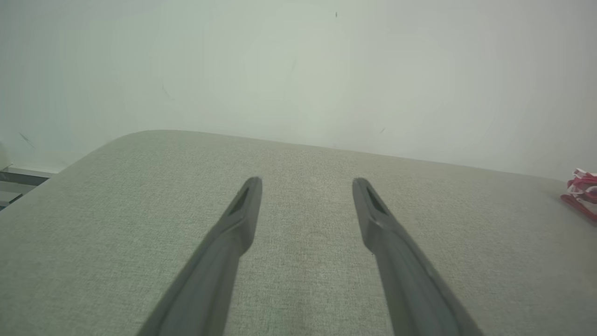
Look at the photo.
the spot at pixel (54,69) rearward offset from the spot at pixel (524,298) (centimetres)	33.3
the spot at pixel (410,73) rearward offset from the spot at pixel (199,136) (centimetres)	11.8
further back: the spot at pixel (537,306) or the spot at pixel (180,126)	spot at pixel (180,126)
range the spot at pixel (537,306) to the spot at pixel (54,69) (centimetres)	101.3
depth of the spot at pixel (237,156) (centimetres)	37.1
